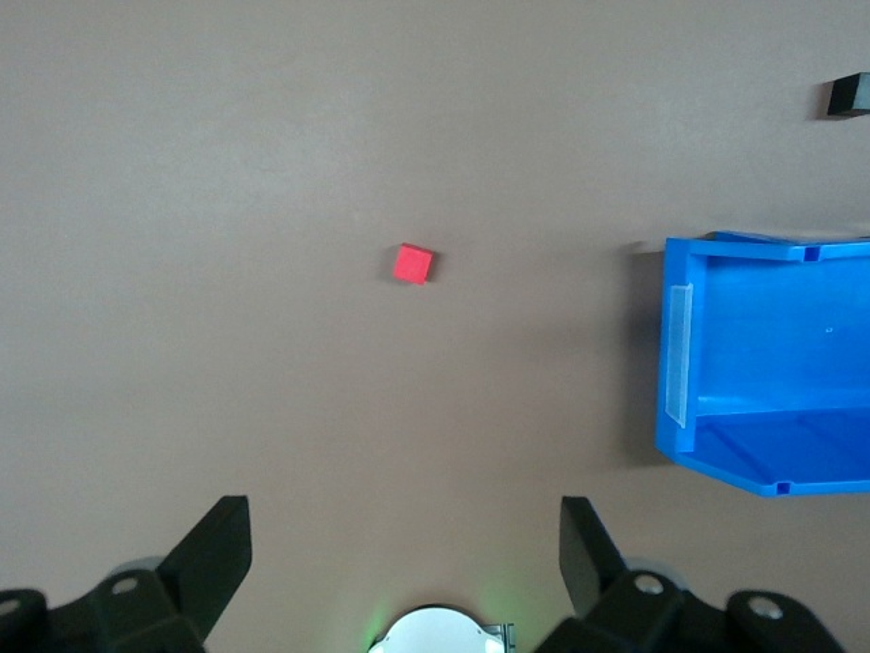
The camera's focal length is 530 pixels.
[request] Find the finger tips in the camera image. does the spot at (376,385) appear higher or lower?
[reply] higher
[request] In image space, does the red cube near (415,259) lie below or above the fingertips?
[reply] above
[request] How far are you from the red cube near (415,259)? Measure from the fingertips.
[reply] 0.431 m
